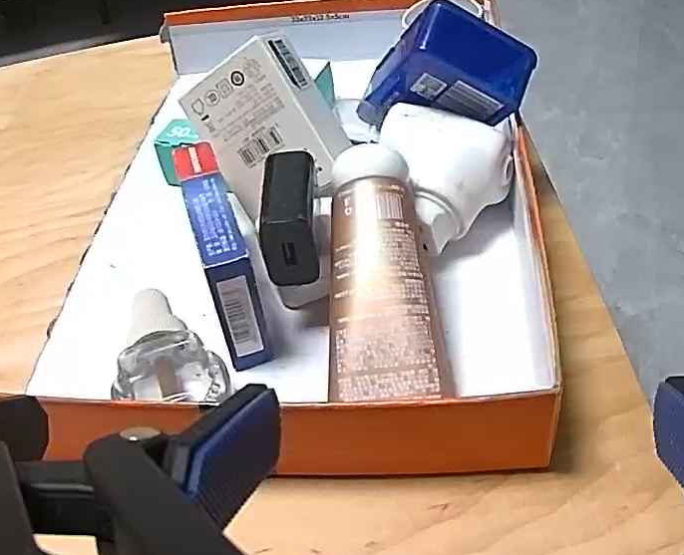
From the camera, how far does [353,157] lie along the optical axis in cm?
30.7

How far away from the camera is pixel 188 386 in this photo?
0.950ft

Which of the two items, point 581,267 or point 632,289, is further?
point 632,289

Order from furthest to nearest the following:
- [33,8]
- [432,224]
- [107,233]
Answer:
[33,8]
[107,233]
[432,224]

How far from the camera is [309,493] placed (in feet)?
0.868

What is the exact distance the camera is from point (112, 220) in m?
0.400

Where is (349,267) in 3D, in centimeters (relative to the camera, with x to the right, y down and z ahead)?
(0.3, -0.4, 29.2)

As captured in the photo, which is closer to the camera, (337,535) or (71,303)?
(337,535)

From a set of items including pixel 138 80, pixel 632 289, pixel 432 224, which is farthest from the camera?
pixel 632 289

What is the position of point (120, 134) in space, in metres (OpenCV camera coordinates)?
(-0.150, -0.092, 0.475)

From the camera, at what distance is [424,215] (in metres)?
0.317

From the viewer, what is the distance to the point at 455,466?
10.03 inches

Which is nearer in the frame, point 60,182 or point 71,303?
point 71,303

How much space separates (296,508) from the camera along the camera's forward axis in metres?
0.261

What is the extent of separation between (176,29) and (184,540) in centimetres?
47.6

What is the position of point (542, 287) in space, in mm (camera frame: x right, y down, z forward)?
(74, 4, 270)

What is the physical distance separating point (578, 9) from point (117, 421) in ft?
4.655

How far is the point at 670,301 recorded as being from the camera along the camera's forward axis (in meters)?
0.811

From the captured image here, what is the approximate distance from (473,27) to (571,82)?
0.965 m

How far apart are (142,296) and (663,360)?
2.041ft

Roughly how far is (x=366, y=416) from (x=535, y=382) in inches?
3.22

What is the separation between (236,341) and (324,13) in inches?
10.58

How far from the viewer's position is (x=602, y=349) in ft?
0.964
